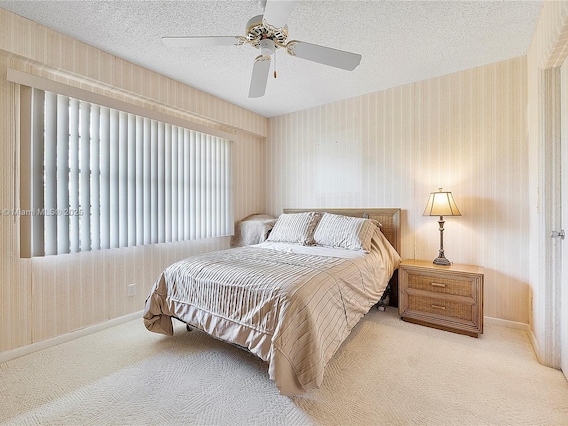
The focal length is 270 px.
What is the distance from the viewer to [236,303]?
1850 mm

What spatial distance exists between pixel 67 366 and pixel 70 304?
0.62 metres

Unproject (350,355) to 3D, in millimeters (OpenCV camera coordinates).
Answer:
(522, 1128, 2168)

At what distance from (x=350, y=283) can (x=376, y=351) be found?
2.02 ft

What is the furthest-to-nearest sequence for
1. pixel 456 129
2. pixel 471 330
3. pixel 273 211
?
1. pixel 273 211
2. pixel 456 129
3. pixel 471 330

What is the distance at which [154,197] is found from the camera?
3.02 meters

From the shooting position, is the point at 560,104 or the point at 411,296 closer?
the point at 560,104

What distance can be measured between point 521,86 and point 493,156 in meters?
0.68

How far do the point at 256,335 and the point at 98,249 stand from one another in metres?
1.87

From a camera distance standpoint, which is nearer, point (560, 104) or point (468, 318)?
point (560, 104)

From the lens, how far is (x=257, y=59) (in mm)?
1874

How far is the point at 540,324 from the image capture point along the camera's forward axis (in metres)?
2.14

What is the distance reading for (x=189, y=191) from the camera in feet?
11.3

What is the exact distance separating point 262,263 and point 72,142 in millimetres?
2008

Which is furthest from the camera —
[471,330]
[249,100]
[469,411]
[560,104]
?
[249,100]

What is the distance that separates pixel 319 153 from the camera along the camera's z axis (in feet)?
13.1

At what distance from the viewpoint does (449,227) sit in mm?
3042

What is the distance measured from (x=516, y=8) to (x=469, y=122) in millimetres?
1102

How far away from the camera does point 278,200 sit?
4.44 m

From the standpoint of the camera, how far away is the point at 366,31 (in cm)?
223

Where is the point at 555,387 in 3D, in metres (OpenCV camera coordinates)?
(1.72, 1.11, 1.78)

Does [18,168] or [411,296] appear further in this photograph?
[411,296]

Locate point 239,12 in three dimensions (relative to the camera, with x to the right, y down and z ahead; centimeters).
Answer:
(-33, -149, 200)
